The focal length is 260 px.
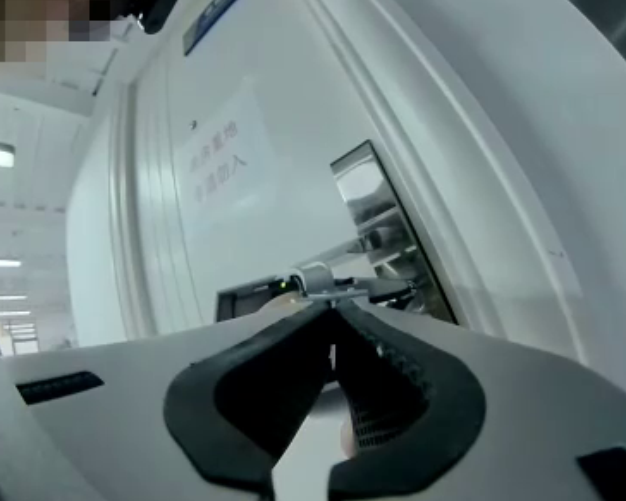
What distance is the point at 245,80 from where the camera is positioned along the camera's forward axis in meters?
0.454

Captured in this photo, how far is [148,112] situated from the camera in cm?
72.7

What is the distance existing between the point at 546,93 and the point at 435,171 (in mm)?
144

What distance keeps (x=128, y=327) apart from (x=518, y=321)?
90.4 centimetres

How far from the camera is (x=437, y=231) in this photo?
259mm

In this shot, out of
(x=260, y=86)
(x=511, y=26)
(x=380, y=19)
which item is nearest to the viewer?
(x=511, y=26)

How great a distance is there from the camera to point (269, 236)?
1.430 ft

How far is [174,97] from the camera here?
0.624 meters

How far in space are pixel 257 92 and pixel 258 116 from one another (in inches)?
2.22

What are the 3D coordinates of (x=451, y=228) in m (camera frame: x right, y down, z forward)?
(0.141, -0.017, 0.247)

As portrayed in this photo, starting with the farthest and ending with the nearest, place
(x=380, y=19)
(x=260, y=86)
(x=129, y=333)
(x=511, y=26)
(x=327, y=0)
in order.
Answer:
(x=129, y=333) > (x=260, y=86) > (x=327, y=0) > (x=380, y=19) > (x=511, y=26)

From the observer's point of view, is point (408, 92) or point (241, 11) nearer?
point (408, 92)

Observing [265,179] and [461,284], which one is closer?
[461,284]

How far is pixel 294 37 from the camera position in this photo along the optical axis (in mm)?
375

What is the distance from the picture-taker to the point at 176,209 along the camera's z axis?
609 mm

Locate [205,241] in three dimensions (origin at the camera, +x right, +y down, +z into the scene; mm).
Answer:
(-229, -12, 542)

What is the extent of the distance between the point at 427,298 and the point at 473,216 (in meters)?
0.114

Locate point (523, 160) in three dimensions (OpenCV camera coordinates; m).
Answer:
(0.204, -0.074, 0.196)

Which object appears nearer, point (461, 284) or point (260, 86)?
point (461, 284)

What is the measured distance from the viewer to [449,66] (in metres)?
0.202

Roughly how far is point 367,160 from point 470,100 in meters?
0.151

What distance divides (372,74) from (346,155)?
116mm

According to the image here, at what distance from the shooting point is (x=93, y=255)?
1.017 meters
